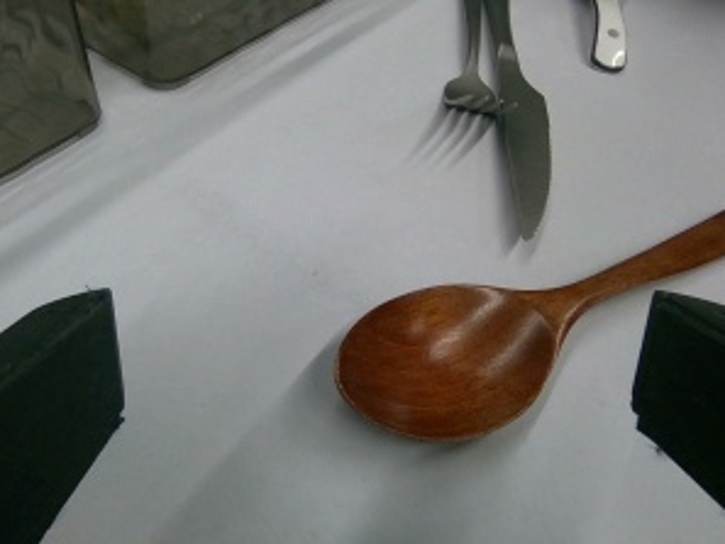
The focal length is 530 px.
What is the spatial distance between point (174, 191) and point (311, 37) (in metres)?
0.121

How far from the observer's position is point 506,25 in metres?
0.281

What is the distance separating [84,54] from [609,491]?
205mm

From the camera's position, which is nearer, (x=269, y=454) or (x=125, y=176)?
(x=269, y=454)

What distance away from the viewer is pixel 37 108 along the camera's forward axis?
16.1 centimetres

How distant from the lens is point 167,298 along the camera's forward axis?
15.2 centimetres

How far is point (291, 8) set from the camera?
25.0 centimetres

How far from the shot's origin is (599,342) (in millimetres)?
171

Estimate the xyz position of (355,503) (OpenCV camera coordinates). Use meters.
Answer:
(-0.002, 0.056, 0.127)

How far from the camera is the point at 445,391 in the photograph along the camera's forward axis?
132 millimetres

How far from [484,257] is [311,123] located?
0.088m

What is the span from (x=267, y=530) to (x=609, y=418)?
10.0cm

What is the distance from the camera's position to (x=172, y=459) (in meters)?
0.125

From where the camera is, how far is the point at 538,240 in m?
0.195

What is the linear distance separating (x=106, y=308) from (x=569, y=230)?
0.171 meters

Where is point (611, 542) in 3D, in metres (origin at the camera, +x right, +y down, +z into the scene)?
(0.061, 0.067, 0.133)

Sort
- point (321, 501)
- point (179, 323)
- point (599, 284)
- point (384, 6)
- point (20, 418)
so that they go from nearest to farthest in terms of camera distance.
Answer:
point (20, 418)
point (321, 501)
point (179, 323)
point (599, 284)
point (384, 6)

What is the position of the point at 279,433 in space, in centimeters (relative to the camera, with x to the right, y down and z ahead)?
(-2.1, 4.1, 13.4)

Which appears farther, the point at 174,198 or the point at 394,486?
the point at 174,198

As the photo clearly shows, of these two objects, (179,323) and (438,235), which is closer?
(179,323)

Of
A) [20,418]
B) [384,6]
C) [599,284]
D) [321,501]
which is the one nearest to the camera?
[20,418]

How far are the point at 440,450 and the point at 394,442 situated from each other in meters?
0.012

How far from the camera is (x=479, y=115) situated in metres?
0.235
